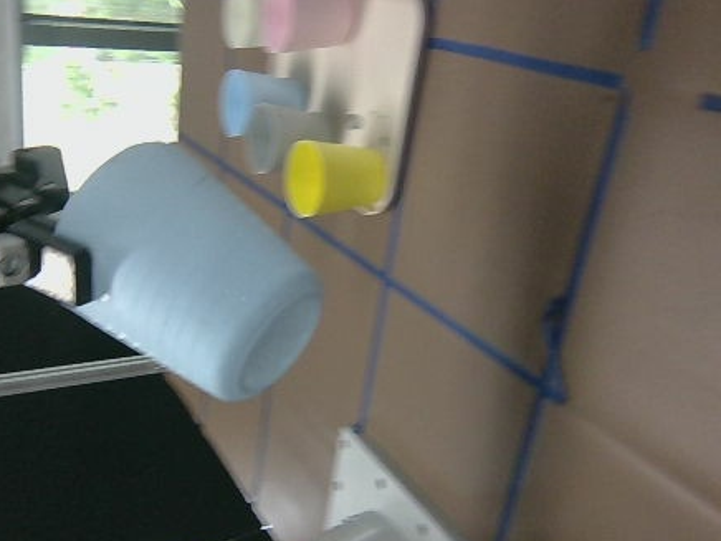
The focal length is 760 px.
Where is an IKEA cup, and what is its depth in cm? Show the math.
Location: (276, 126)
Edge pixels: (245, 138), (331, 138)
Size in pixels = 331 - 245 = 86 px
Physical size: about 10.0 cm
Distance = focal length * physical size / size in pixels = 760 * 10.0 / 86 = 88.4 cm
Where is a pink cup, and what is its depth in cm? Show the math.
Location: (306, 14)
Edge pixels: (262, 14), (359, 14)
Size in pixels = 359 - 262 = 97 px
Physical size: about 10.2 cm
Distance = focal length * physical size / size in pixels = 760 * 10.2 / 97 = 79.9 cm
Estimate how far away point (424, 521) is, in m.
0.779
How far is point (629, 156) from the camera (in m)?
0.525
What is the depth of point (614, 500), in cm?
57.1
